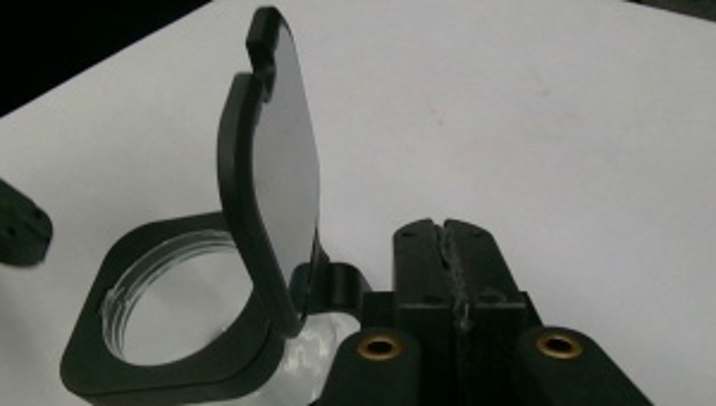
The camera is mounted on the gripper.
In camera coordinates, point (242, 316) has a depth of 7 in.
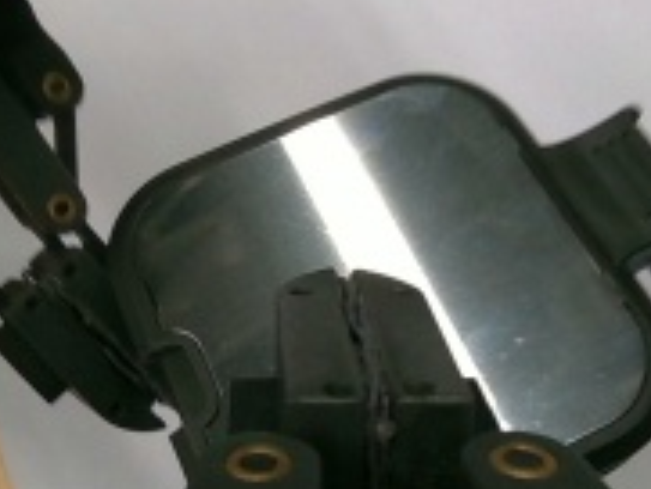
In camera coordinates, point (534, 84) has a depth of 9 in.
